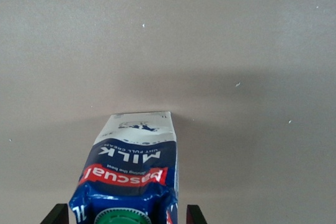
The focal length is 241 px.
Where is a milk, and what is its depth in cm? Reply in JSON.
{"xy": [127, 165], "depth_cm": 16.3}
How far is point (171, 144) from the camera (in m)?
0.196
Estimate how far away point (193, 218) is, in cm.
13.4
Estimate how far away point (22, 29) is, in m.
0.277
